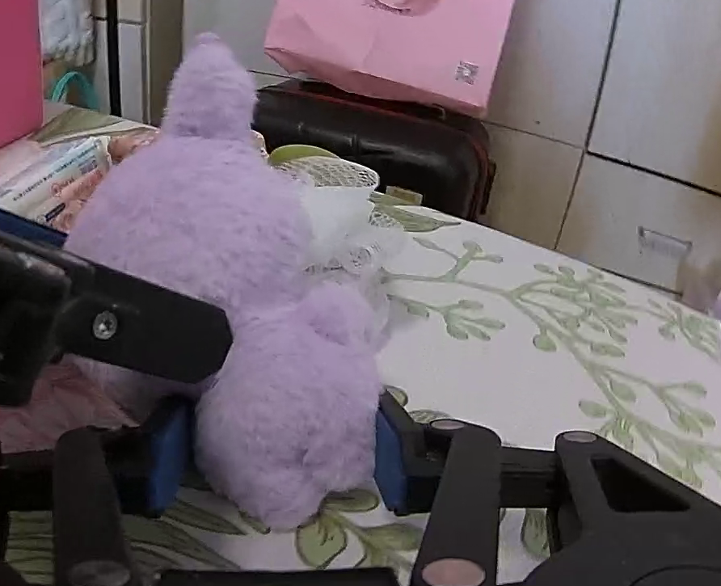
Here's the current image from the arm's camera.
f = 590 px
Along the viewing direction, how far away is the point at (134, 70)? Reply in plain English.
Measured from the camera, the point at (134, 70) is 115.9 centimetres away.
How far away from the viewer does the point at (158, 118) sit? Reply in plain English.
The camera sees the point at (158, 118) at a depth of 123.2 centimetres.
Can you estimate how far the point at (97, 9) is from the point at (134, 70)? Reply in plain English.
Going straight from the point at (134, 70) to the point at (97, 9) covers 16.9 centimetres.
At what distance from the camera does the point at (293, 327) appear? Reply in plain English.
The camera is separated from the point at (293, 327) by 13.1 centimetres.
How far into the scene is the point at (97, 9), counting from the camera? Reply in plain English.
The z-distance from the camera to the point at (97, 9) is 110.7 centimetres.
